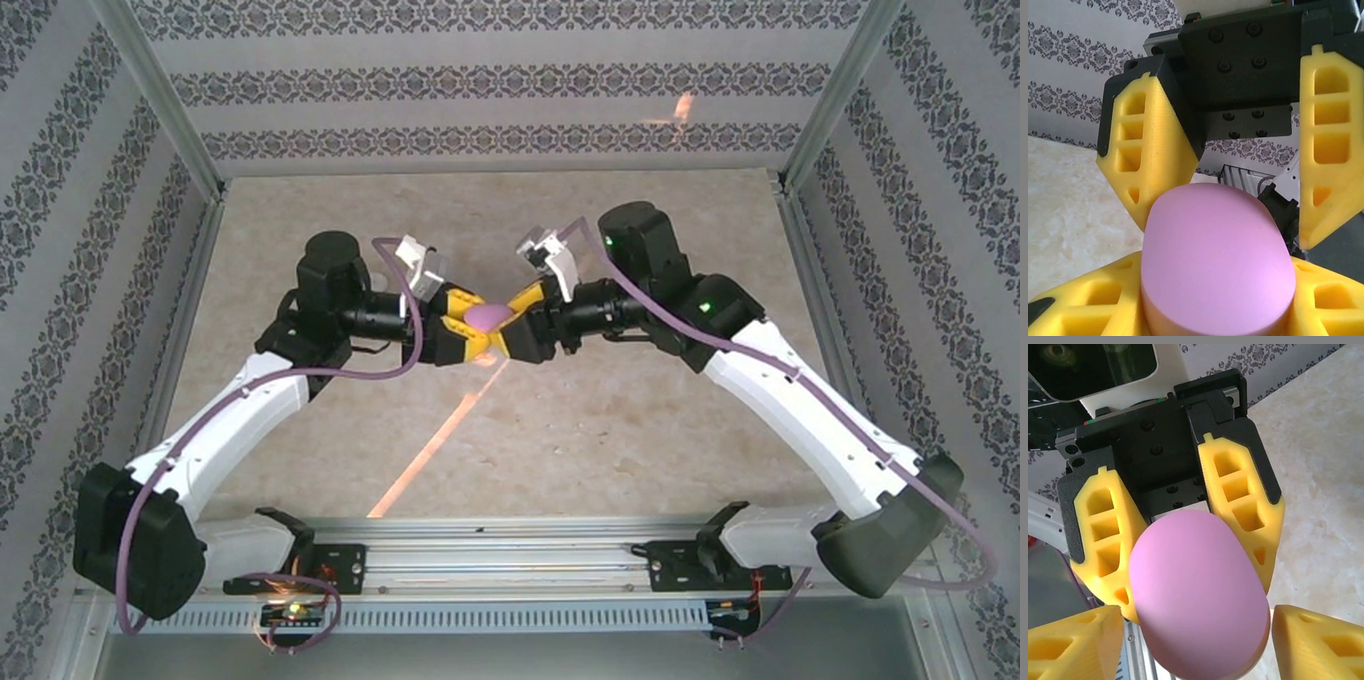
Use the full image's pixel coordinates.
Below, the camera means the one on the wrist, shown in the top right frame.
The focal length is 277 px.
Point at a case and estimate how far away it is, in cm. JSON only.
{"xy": [1216, 256], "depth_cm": 7.0}
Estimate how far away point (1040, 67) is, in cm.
64.5
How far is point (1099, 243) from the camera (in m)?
0.460
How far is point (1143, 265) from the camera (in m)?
0.068
